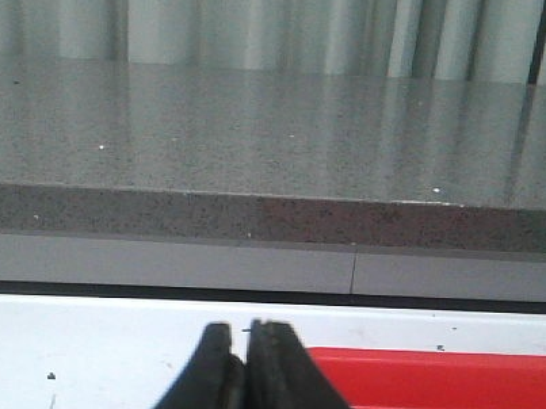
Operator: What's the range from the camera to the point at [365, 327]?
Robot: 0.521 m.
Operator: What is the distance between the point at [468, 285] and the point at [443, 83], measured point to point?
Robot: 0.535 m.
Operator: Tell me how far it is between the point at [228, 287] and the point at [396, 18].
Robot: 0.584 m.
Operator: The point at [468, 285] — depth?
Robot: 0.559 m.
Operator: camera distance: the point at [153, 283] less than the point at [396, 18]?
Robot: Yep.
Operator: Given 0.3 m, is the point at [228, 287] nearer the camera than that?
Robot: Nope.
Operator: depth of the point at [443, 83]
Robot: 1.022 m.
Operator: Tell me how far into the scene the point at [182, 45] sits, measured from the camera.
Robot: 1.016 m.
